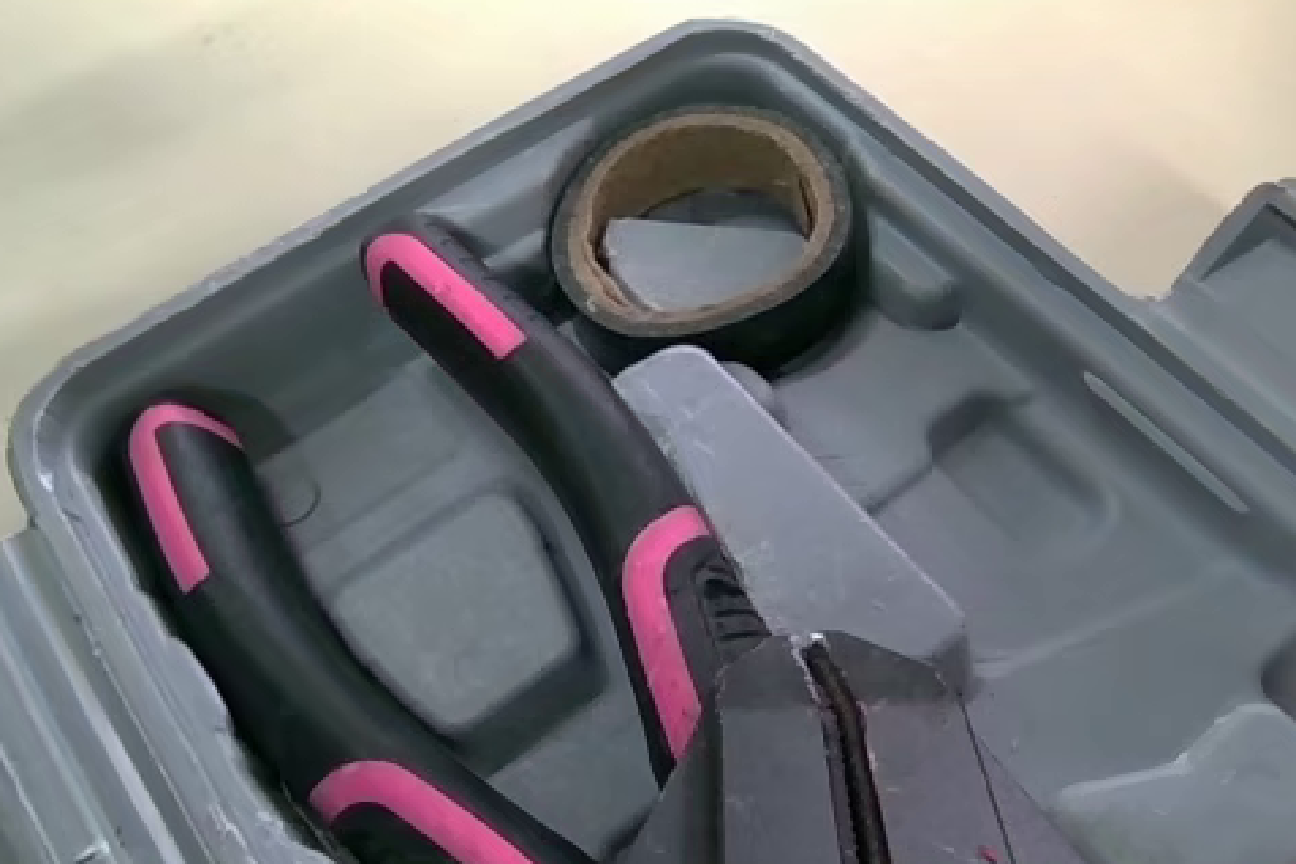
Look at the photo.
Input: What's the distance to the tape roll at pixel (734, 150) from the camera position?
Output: 14.9 cm
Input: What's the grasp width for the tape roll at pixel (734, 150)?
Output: 4.1 cm
